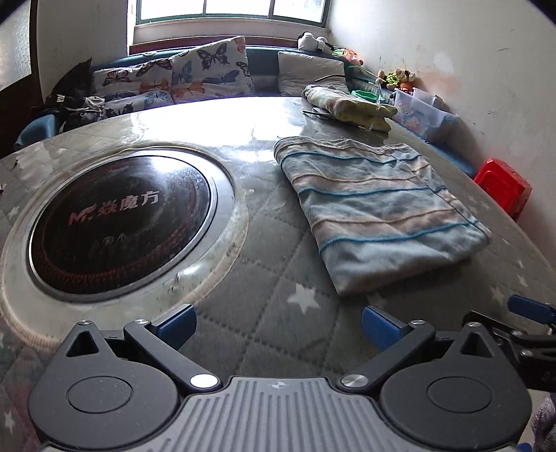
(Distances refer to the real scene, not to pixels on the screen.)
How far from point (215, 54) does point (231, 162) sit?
1.682 m

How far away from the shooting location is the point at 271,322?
17.2cm

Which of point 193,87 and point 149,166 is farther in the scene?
point 193,87

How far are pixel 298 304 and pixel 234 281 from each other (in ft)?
0.167

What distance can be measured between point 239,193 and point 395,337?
0.216 m

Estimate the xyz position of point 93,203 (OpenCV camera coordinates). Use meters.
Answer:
(-0.214, -0.047, 0.238)

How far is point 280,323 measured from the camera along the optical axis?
0.173m

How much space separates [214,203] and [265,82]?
6.238ft

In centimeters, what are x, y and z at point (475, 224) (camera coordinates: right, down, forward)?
(21.3, -2.1, 22.1)

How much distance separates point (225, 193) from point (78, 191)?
0.200 m

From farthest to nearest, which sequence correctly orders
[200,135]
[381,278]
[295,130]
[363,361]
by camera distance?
[295,130], [200,135], [381,278], [363,361]

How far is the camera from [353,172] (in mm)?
278

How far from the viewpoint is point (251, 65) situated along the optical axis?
1.611 meters

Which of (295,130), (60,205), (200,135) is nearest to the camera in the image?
(60,205)

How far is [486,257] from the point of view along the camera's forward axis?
0.814 ft

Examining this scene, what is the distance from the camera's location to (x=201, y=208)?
0.819ft

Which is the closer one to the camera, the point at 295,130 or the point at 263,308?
the point at 263,308

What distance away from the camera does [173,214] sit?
24.0 centimetres

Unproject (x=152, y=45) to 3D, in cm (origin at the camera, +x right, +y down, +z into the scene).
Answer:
(-105.3, -163.5, 145.4)

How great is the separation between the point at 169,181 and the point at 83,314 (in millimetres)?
179

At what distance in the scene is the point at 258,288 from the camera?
0.626ft

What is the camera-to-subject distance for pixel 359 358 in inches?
6.26

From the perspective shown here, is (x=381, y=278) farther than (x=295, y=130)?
No
